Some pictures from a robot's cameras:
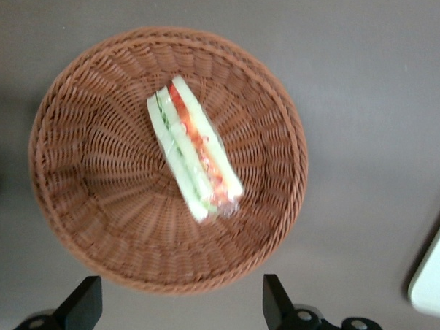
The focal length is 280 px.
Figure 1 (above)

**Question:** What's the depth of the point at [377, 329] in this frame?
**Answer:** 0.092 m

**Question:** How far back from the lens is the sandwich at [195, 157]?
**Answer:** 0.246 m

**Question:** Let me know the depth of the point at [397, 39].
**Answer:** 0.337 m

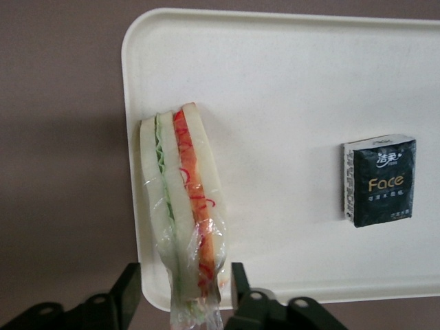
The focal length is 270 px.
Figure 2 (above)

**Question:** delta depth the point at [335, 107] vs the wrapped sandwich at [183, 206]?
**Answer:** 0.074 m

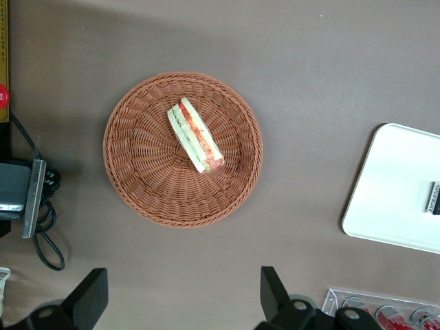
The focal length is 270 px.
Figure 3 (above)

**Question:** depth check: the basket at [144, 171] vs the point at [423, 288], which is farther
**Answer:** the point at [423, 288]

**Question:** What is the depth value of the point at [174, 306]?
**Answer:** 0.628 m

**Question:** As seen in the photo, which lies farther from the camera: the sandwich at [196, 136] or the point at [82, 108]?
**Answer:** the point at [82, 108]

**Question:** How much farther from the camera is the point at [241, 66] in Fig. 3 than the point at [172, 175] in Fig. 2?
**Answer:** 0.344 m

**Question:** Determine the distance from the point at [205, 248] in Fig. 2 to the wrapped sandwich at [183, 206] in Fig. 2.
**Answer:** 0.028 m

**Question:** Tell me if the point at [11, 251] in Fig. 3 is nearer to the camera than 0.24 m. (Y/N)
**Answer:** N

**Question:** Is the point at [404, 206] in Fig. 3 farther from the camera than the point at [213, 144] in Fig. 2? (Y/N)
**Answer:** Y

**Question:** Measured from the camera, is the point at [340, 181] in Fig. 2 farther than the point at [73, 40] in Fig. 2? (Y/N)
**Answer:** Y

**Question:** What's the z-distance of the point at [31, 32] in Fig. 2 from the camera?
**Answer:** 0.197 m

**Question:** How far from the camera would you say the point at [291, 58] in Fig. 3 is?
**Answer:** 0.520 m

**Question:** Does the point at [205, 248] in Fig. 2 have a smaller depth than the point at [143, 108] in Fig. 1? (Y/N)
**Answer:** Y

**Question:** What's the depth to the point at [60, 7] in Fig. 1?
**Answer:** 0.306 m

